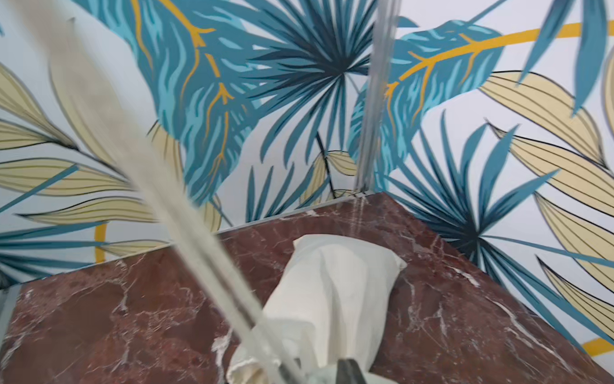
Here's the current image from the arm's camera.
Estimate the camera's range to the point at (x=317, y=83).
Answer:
About 62.9 cm from the camera.
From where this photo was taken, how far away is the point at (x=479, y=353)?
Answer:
Approximately 40.4 cm.
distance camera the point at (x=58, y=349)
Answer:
I'd say 39.2 cm.
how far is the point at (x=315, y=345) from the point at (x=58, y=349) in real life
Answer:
The distance is about 34.3 cm.
